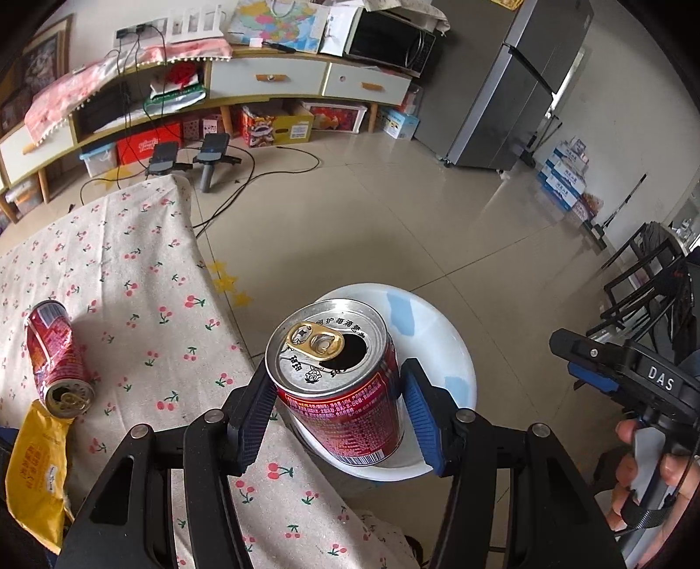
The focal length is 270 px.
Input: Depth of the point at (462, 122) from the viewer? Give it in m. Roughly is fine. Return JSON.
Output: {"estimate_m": 1.14}
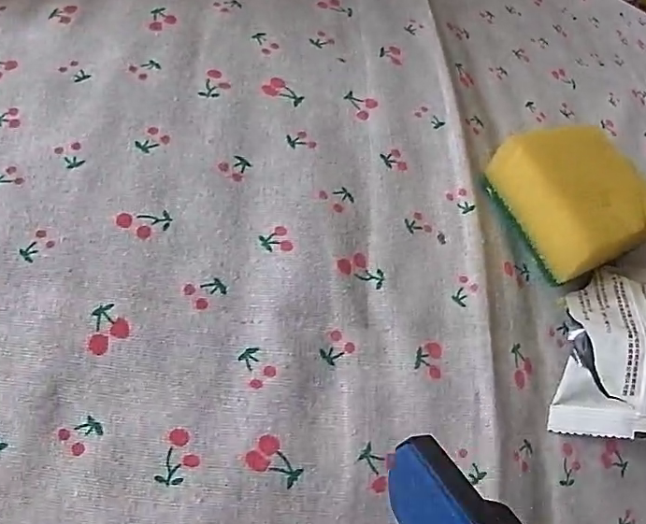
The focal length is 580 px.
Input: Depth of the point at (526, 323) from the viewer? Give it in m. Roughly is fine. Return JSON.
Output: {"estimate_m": 0.23}
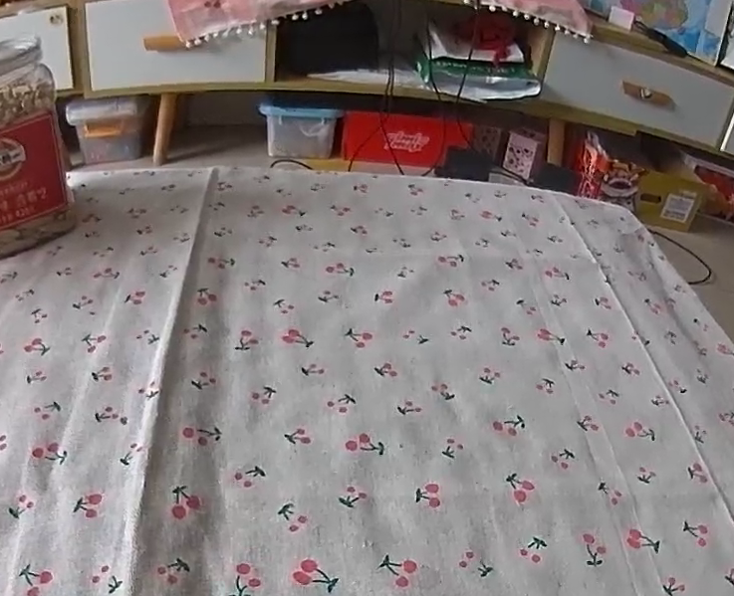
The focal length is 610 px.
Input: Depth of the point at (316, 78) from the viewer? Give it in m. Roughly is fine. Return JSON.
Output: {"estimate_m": 1.21}
